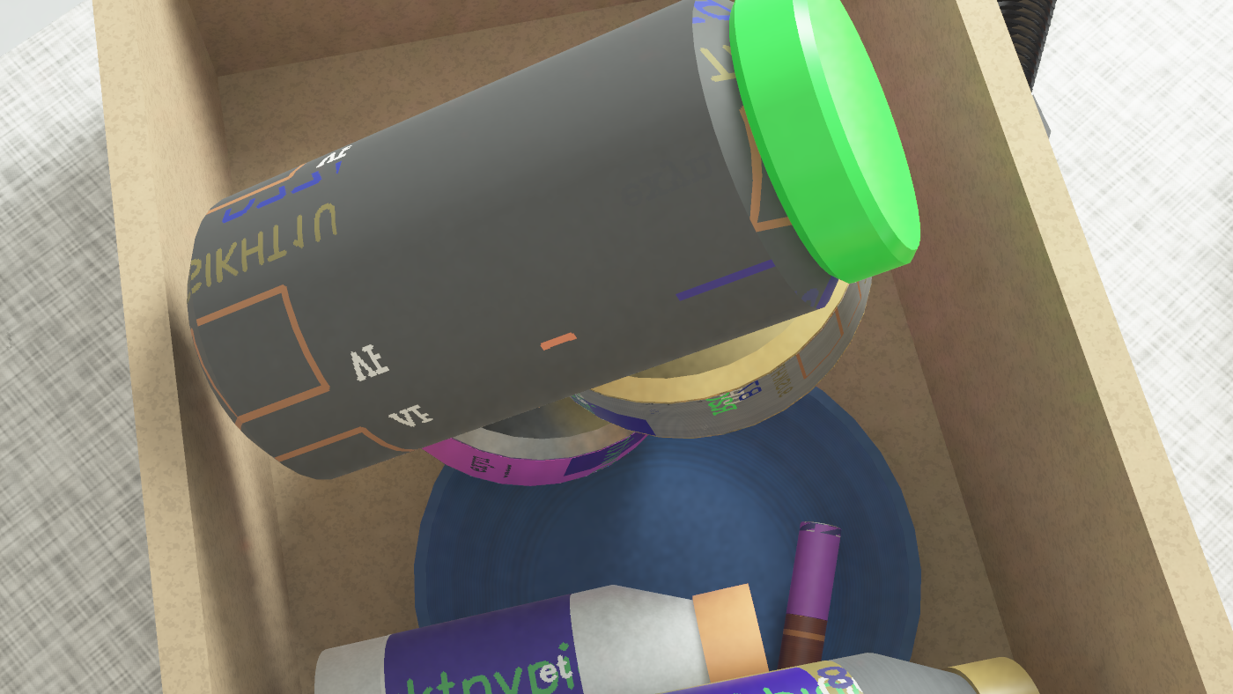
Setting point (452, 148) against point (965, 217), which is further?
point (965, 217)

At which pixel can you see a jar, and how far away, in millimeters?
(552, 232), 296 millimeters

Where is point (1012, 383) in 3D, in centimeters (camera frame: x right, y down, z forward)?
(9.3, 0.9, 39.0)

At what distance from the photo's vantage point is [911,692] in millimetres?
341

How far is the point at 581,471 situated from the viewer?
41.7cm

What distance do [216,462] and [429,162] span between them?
0.326 ft

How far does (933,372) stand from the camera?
1.496 feet

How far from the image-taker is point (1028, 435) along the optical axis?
0.386 meters

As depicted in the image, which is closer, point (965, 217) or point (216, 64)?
point (965, 217)

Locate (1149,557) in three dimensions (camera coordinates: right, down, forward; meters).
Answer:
(0.105, 0.041, 0.327)

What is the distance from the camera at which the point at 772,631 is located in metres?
0.432

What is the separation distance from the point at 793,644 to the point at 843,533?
37mm

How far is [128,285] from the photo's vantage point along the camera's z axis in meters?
0.347

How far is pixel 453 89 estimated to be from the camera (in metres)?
0.505

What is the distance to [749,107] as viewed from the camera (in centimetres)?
28.6

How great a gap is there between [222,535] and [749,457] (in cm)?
15.1

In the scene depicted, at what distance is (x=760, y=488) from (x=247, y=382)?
0.556 ft

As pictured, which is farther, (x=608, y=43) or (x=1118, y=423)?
(x=1118, y=423)
